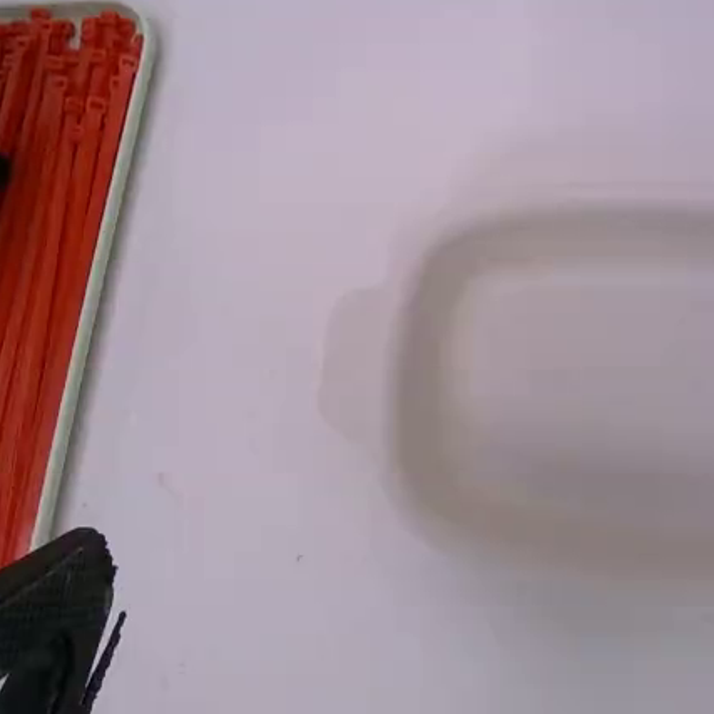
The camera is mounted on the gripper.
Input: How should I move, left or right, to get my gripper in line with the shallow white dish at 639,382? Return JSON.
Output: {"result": "right"}
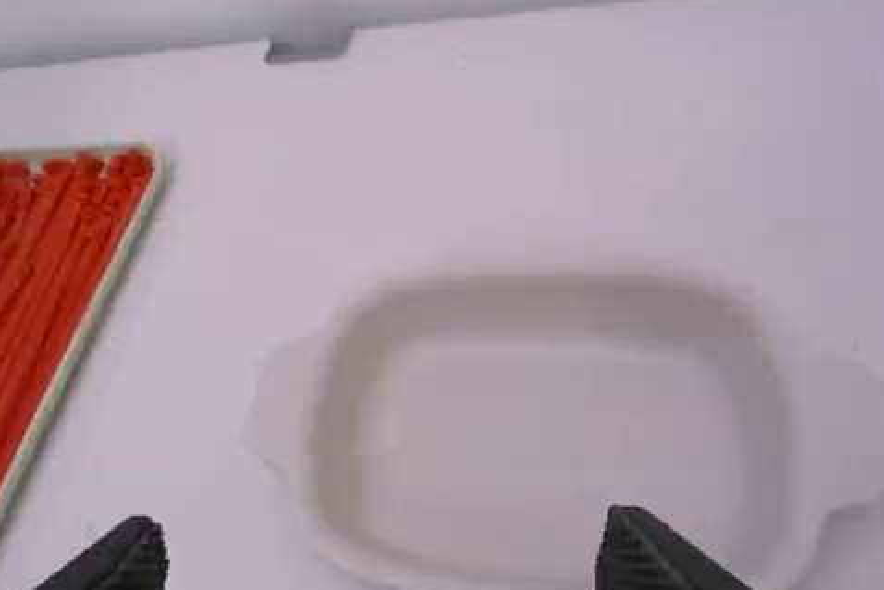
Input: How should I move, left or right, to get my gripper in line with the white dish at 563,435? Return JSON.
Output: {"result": "right"}
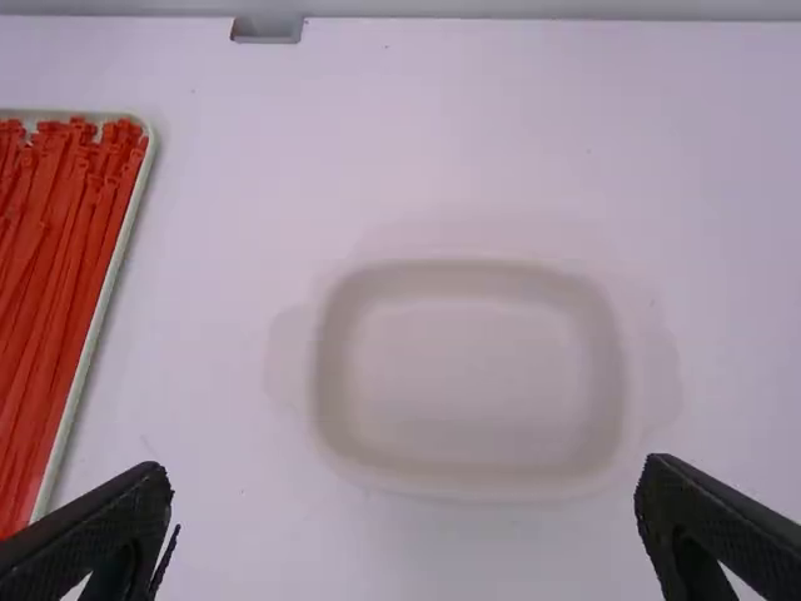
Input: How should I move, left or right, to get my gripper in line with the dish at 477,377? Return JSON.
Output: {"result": "right"}
